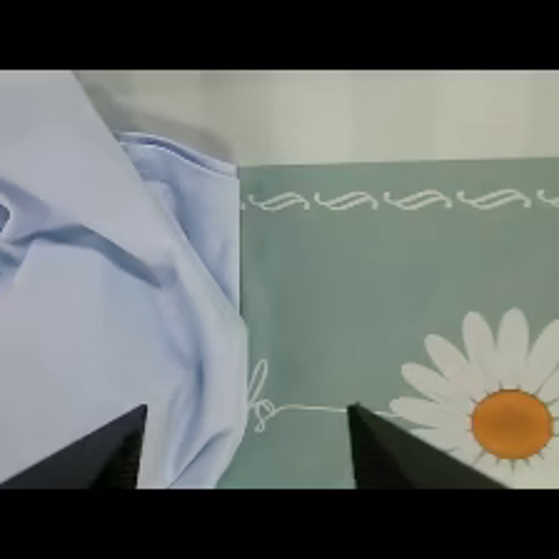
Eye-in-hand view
- camera depth of pixel <71, 350>: 34.7 cm
- camera depth of pixel <535, 238>: 27.7 cm
- camera depth of pixel <68, 427>: 35.5 cm
- camera depth of pixel <350, 265>: 30.4 cm
